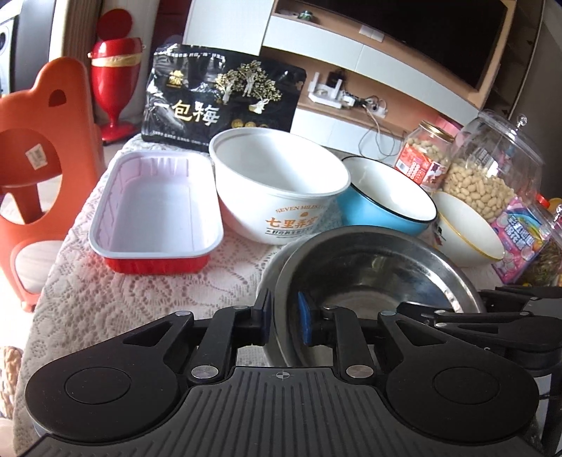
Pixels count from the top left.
Question: what is distance of point column 371, row 22 to the camera
Use a full sentence.
Answer: The camera sees point column 371, row 22 at a depth of 121 cm.

Question: Would you say point column 346, row 207 or point column 337, row 77 is farther from the camera? Use a full sentence.
Answer: Of the pair point column 346, row 207 and point column 337, row 77, the one farther out is point column 337, row 77.

Question: Find the depth of point column 402, row 218. Use a full sentence.
Answer: The depth of point column 402, row 218 is 25 cm.

Question: how far behind point column 221, row 227, depth-wise, is point column 360, row 34? Use a full sentence.
Answer: The depth of point column 360, row 34 minus the depth of point column 221, row 227 comes out to 109 cm.

Question: How far away from the viewer does point column 347, row 23 sit? Use a full sentence.
Answer: Looking through the camera, point column 347, row 23 is about 126 cm away.

